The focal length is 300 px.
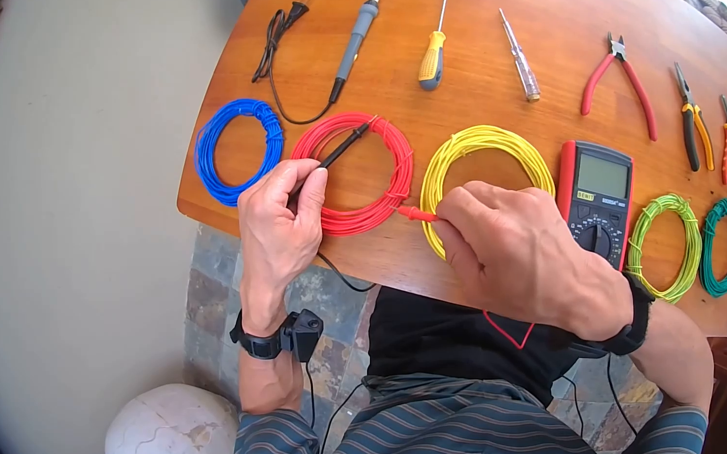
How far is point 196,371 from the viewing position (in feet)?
4.173

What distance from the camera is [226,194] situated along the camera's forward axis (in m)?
0.346

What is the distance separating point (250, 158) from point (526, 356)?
0.516m

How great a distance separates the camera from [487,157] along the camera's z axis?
0.922 feet

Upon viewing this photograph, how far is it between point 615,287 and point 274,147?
1.196 feet

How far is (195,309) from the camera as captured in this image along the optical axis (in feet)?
4.168

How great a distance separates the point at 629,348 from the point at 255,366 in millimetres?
365

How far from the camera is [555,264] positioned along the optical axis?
0.159 meters

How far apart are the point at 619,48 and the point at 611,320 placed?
1.096ft

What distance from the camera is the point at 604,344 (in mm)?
154

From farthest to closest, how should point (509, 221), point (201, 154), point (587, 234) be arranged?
point (201, 154), point (587, 234), point (509, 221)

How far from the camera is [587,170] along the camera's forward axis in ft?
0.732

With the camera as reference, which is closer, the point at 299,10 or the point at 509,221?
the point at 509,221

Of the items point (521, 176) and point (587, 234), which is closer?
point (587, 234)

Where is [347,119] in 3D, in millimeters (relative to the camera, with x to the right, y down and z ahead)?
(-18, -114, 303)

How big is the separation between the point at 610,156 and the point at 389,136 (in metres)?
0.233

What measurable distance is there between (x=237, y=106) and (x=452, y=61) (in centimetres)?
27.5

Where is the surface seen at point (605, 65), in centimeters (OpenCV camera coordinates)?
(28.4, -18.8, 22.6)

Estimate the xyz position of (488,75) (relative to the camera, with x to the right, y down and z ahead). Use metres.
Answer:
(0.137, -0.168, 0.279)

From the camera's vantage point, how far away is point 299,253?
0.861ft

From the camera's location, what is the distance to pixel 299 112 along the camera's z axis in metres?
0.336

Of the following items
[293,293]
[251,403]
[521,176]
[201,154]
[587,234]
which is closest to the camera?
[587,234]

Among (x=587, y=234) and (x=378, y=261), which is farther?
(x=378, y=261)
